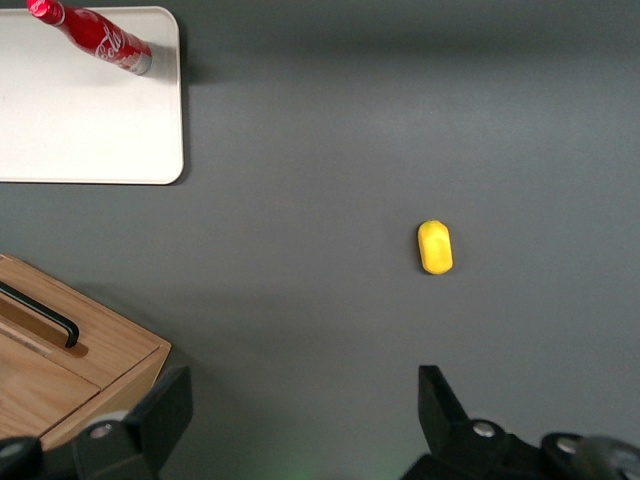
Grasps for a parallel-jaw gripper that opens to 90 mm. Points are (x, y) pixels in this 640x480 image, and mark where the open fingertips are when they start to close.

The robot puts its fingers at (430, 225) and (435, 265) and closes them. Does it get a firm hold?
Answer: No

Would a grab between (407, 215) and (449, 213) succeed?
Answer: No

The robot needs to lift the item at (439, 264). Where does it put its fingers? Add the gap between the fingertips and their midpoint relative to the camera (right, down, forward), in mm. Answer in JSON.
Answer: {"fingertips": [[412, 249], [453, 242]], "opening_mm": 62, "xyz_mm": [163, 8, 582]}

